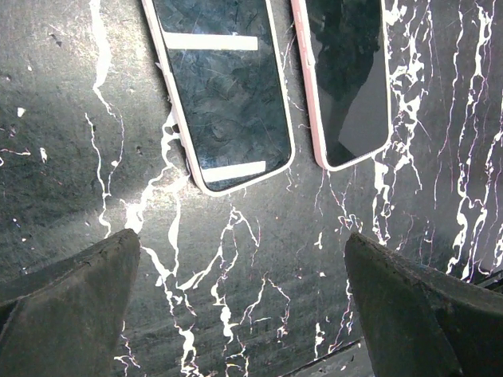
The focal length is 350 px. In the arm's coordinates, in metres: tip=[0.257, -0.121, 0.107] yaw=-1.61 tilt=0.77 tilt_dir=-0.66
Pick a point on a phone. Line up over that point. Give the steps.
Phone: pixel (214, 35)
Where the gripper would land: (174, 188)
Gap right in the image ≈ 0.024 m
Gap up in the image ≈ 0.093 m
Image right, in the arm's axes = (cos(yaw), sin(yaw)) = (cos(-1.61), sin(-1.61)) = (-0.039, -0.999)
Image up, in the arm's axes = (-sin(yaw), cos(yaw)) = (0.999, -0.039)
Move = gap right × image right + gap up × image up = 0.024 × (-0.039, -0.999) + 0.093 × (0.999, -0.039) = (0.092, -0.028) m
Goal = tip + move = (0.257, -0.121) + (0.092, -0.028) = (0.349, -0.149) m
Distance to move = √(0.092² + (-0.028)²) = 0.096 m
Lined up to begin with (within 0.02 m)? 0.096 ≥ 0.02, so no
